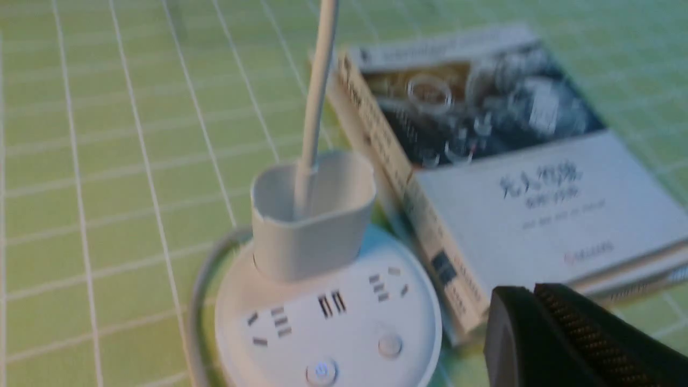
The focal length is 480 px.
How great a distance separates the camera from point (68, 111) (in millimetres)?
378

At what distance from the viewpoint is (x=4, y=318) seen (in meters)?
0.28

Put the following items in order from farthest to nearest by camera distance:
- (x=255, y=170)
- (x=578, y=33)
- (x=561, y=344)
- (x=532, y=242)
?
(x=578, y=33) > (x=255, y=170) > (x=532, y=242) > (x=561, y=344)

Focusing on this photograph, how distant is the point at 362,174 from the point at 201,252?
0.13 m

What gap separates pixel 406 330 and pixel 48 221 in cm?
24.3

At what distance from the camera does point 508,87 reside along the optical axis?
0.41 meters

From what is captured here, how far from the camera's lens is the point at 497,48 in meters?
0.44

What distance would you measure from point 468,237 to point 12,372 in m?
0.27

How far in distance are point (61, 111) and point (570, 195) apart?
1.262ft

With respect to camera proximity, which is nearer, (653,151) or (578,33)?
(653,151)

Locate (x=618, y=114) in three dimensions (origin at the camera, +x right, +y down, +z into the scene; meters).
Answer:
(0.269, -0.084, 0.482)

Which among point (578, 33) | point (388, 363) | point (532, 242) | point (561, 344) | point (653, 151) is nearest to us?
point (561, 344)

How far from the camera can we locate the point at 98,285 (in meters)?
0.30

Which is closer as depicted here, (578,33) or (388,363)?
(388,363)

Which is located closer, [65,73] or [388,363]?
[388,363]

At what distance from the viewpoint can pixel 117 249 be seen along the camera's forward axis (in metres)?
0.32

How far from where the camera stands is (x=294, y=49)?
45.3 cm

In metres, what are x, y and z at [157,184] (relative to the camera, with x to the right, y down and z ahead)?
(-0.136, -0.011, 0.351)

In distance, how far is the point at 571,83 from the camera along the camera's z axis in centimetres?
42.8

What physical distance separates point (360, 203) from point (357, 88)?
14.8 cm

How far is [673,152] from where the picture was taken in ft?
1.50

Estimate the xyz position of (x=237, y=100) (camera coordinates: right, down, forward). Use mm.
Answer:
(-91, -83, 408)

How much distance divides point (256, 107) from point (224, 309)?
0.19m
